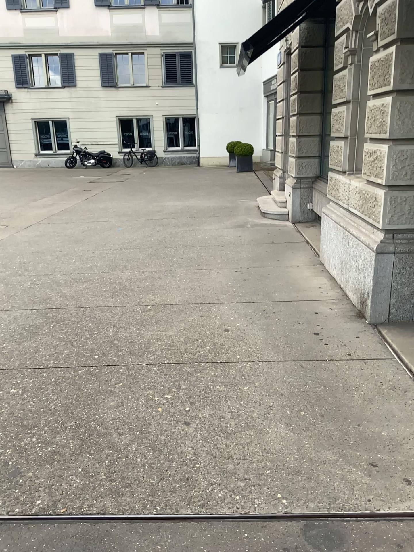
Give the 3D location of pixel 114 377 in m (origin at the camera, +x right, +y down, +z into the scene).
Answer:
(-0.60, 0.70, 2.99)

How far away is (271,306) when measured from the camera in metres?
4.11

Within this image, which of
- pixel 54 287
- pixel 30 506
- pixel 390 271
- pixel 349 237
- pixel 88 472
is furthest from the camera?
pixel 54 287

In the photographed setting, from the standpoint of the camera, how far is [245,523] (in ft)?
5.87

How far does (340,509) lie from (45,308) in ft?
10.4

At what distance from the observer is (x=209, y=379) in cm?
292

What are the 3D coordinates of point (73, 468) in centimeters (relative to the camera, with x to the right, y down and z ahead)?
(-63, 94, 218)

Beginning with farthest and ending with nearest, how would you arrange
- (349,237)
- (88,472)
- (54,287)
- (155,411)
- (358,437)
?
(54,287) > (349,237) > (155,411) > (358,437) > (88,472)

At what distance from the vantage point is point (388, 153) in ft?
10.5

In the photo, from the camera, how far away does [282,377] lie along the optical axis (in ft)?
9.57

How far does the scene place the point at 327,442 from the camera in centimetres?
229

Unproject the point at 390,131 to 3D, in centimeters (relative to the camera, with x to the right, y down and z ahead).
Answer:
(127, -95, 317)

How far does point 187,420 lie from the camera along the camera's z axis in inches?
98.7

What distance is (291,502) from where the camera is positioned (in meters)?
1.92

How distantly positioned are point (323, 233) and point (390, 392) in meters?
2.30

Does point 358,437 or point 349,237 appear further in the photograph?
point 349,237

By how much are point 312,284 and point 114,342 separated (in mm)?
2193

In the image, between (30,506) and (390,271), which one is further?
(390,271)

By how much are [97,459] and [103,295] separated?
2.41m

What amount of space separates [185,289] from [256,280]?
78cm

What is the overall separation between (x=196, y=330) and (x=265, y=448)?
59.0 inches

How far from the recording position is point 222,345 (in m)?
3.38

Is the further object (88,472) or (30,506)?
(88,472)
